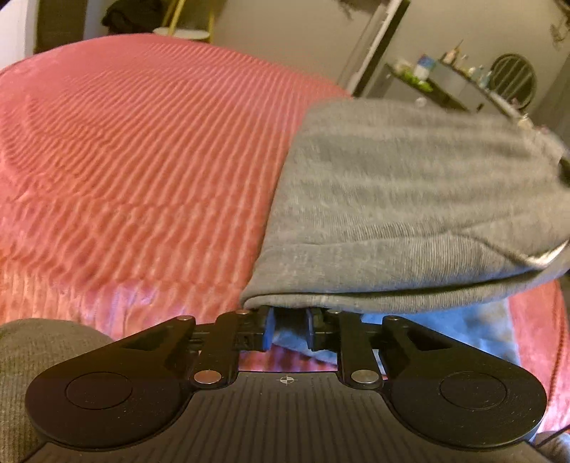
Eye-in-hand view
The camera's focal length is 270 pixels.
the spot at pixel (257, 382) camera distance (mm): 62
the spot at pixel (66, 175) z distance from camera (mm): 182
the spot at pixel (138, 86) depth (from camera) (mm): 303
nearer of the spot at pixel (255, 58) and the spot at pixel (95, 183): spot at pixel (95, 183)
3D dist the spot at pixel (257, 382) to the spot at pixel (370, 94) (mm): 1701
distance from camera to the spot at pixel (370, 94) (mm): 1396
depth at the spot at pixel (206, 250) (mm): 200
